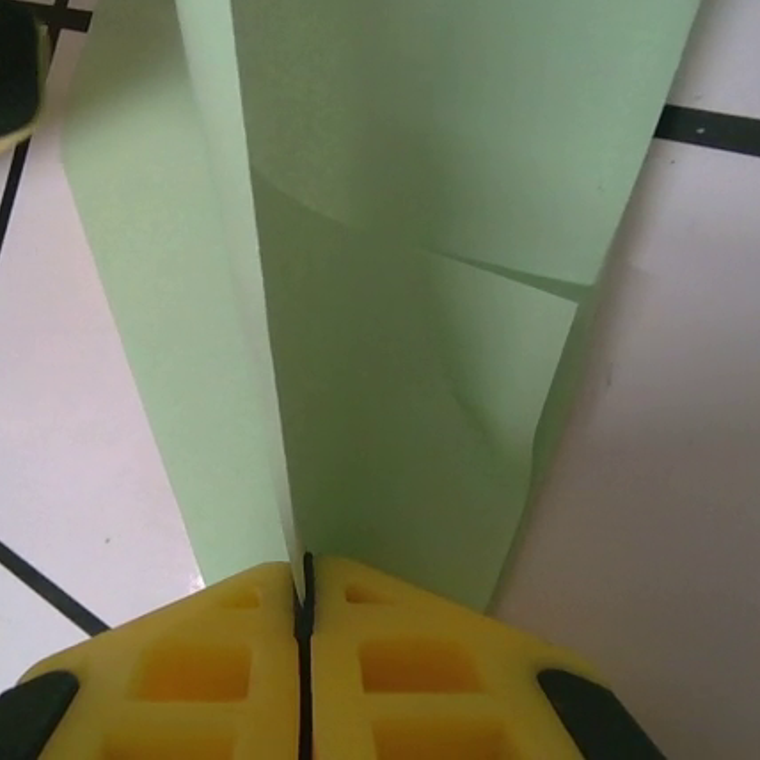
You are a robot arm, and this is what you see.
To line the gripper up with the folded green paper sheet near (434,139) in its own frame, it must move 5.5 cm up.
Only counting the approach direction, the folded green paper sheet near (434,139) is forward of the fingertip plane by 2.4 cm.
The arm's lateral step to align the jaws with the folded green paper sheet near (434,139) is 1.6 cm right.
